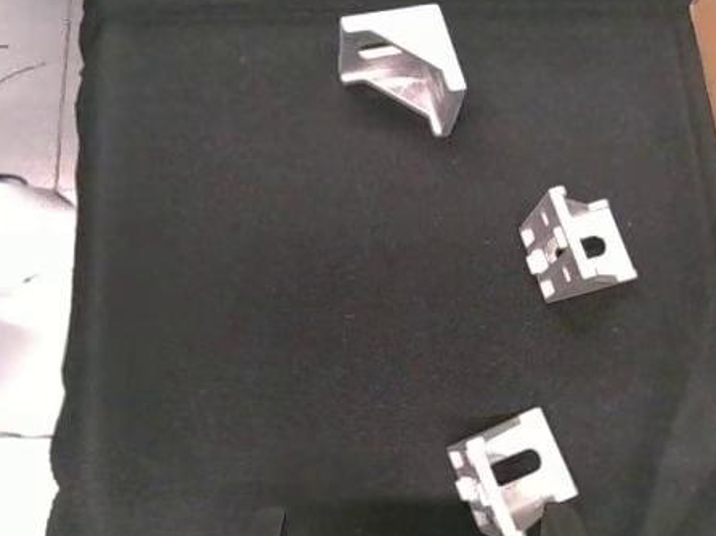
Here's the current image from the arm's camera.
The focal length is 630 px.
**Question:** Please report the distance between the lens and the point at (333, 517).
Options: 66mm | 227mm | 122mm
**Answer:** 227mm

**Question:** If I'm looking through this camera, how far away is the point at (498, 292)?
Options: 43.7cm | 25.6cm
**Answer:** 25.6cm

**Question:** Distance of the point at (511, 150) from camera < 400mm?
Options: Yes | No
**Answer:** Yes

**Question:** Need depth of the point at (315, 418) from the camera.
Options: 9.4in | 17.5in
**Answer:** 9.4in

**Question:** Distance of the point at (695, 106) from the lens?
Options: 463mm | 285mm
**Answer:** 285mm

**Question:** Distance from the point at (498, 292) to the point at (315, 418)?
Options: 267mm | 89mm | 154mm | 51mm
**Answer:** 89mm

